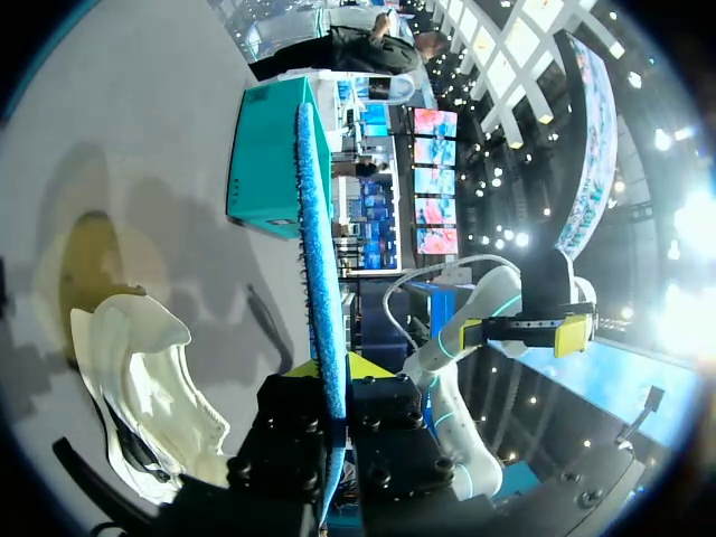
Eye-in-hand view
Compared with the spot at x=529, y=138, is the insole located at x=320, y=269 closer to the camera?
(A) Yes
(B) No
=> (A) Yes
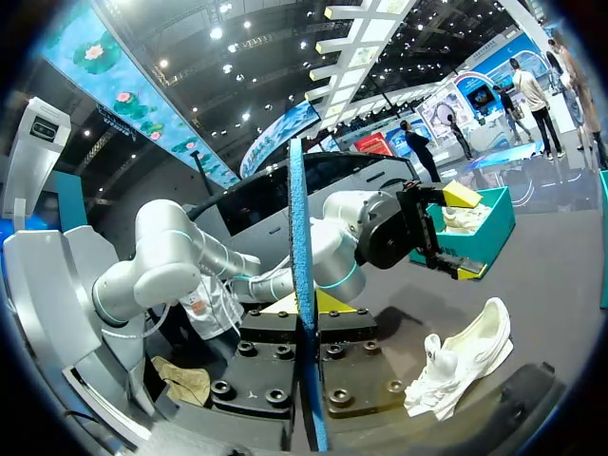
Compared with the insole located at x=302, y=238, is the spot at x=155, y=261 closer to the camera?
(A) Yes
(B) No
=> (B) No
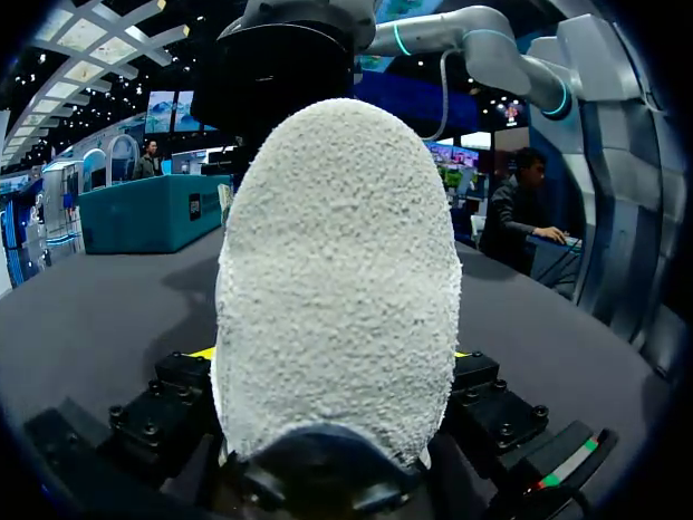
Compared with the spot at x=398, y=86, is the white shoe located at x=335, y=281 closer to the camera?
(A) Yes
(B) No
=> (A) Yes
